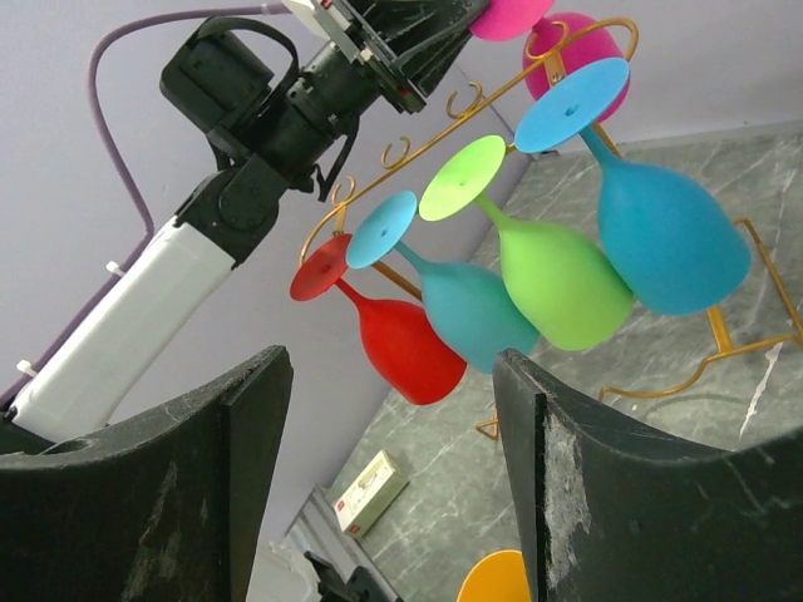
The length of the small white box is about 5 in.
